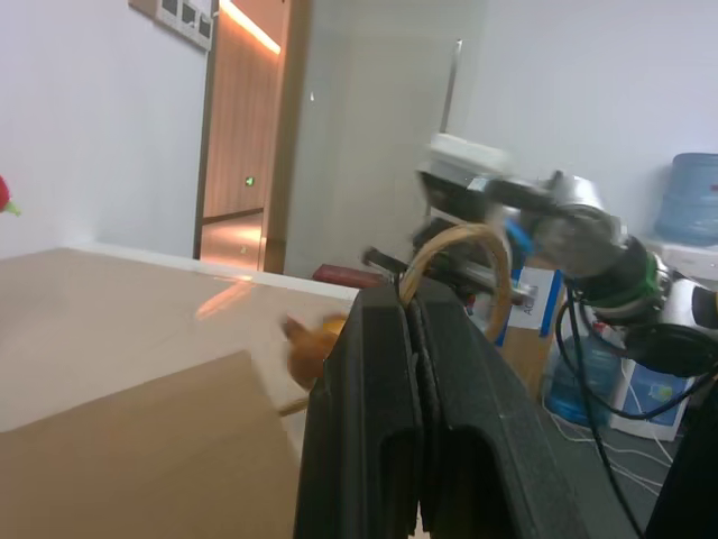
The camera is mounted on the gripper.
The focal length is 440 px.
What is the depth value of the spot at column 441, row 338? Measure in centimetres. 6.8 cm from the camera.
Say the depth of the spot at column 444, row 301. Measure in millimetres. Close to 77 mm.
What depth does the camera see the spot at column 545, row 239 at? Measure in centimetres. Roughly 33.2 cm.
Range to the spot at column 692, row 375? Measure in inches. I'd estimate 14.3 in.
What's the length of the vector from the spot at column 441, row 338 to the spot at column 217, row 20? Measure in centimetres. My estimate is 120.9 cm.
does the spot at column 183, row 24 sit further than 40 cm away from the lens yes
